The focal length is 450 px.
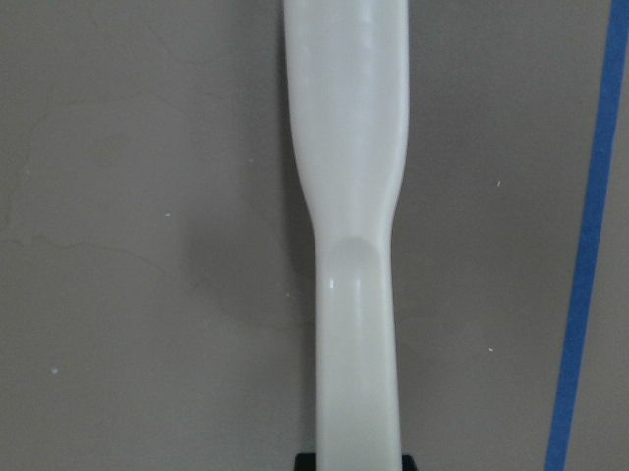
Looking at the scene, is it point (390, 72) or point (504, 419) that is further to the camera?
point (504, 419)

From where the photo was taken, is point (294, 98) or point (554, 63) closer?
point (294, 98)

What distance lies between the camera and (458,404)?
0.230 meters

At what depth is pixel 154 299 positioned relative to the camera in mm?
227

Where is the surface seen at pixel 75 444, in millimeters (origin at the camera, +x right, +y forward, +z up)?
(-124, 233, -108)

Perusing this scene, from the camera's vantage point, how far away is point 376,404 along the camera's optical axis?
128 millimetres

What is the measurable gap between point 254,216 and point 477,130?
115mm

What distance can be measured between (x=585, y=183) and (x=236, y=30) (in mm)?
183

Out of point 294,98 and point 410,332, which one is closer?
point 294,98

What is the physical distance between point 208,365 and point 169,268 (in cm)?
5.3

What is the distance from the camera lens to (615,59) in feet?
0.705

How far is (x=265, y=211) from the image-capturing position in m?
0.222

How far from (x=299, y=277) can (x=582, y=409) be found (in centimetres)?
15.9

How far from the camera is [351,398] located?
0.128 meters

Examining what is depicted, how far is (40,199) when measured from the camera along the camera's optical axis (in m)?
0.222

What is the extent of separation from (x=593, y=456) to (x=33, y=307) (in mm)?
294

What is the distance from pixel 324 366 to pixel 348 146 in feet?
0.218

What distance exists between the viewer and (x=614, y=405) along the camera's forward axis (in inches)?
9.03

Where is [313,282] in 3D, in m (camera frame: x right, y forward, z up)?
(-0.001, 0.225, -0.024)

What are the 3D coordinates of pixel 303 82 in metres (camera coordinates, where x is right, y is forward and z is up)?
(-0.004, 0.147, 0.049)

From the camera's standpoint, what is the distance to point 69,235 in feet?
0.735
